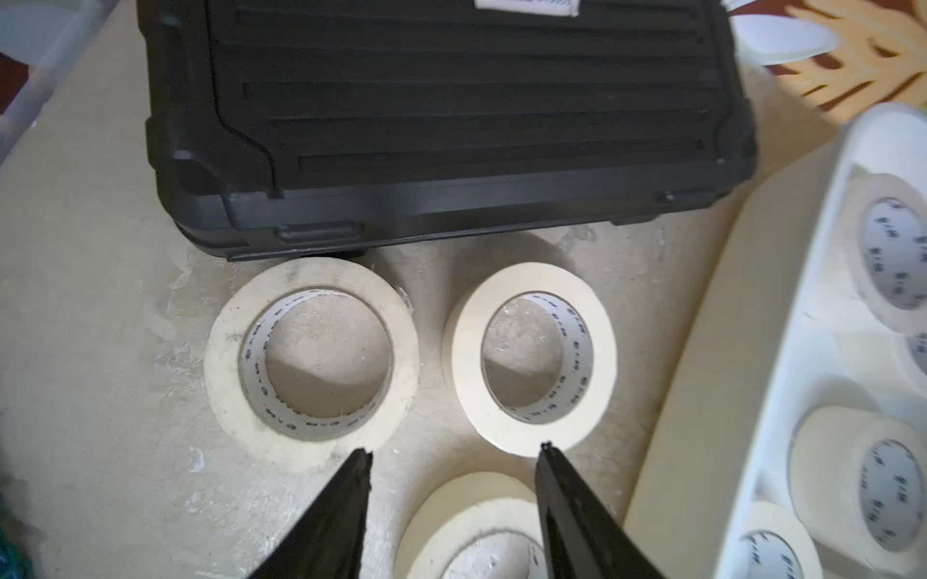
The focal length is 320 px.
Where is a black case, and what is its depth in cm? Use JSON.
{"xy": [349, 125], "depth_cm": 16.0}
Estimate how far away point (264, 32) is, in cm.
15.5
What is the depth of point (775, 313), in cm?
20.1
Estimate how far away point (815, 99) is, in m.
0.385
